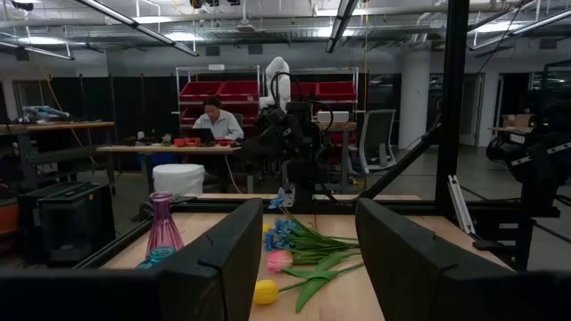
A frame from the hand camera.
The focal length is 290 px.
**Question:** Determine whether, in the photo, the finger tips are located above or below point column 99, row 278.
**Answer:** In the photo, the finger tips are above point column 99, row 278.

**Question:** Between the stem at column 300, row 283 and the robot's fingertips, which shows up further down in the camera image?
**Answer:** The stem at column 300, row 283 is further down in the camera image.

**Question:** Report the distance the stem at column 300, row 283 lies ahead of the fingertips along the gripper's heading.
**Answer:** I'd say 27.2 centimeters.

